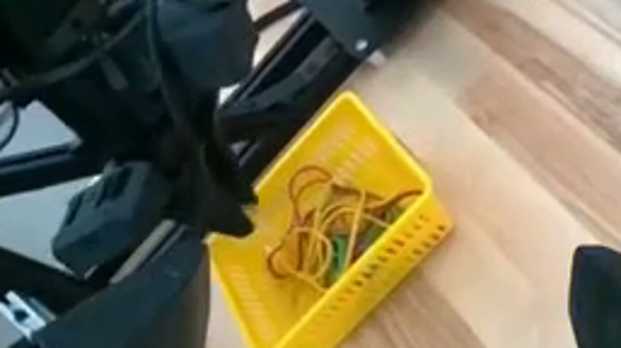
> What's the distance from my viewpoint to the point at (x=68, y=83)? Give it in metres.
It's about 0.358 metres away.
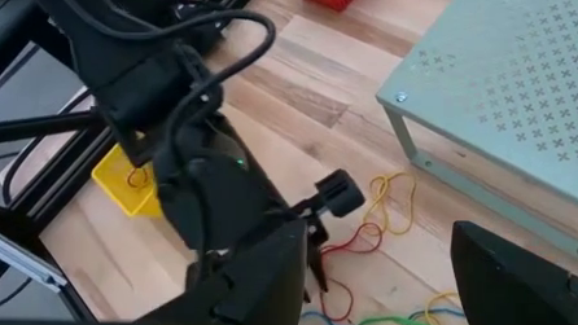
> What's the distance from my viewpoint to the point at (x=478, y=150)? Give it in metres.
It's about 0.302 metres away.
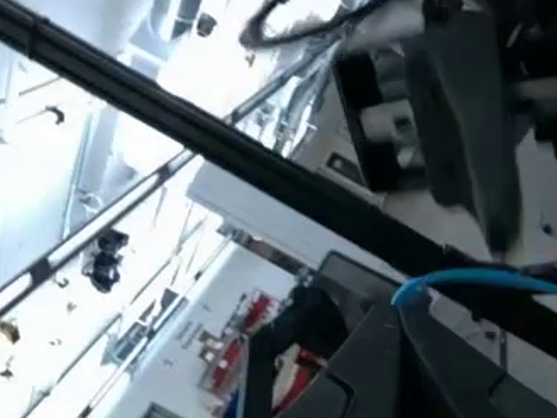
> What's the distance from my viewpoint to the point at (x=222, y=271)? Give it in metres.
It's about 4.931 metres away.
